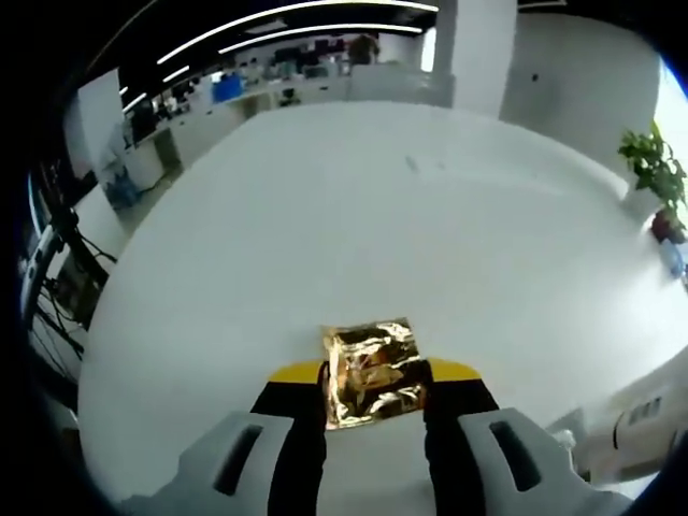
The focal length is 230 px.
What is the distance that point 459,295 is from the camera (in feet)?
0.543

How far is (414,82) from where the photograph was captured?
70.2cm

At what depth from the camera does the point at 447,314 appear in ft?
0.509

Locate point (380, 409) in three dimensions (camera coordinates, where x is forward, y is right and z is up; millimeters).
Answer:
(112, 8, -83)

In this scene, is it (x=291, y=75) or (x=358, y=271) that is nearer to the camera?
(x=358, y=271)

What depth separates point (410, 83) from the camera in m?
0.707

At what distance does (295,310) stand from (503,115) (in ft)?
10.822

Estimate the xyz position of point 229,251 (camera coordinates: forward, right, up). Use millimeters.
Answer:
(194, -133, 13)

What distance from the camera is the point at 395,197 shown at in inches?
9.71

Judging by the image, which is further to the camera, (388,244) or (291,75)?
(291,75)

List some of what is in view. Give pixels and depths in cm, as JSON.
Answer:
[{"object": "gold packet", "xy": [371, 371], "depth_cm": 12.8}]

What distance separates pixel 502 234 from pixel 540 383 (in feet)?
0.510

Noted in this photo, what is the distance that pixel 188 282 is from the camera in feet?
0.554

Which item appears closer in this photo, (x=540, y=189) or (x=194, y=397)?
(x=194, y=397)

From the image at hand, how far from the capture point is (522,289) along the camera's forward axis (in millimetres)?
167

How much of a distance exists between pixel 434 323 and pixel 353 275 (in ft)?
0.234

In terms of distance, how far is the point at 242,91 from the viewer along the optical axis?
1.571 meters

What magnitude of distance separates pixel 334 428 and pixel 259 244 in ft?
0.553
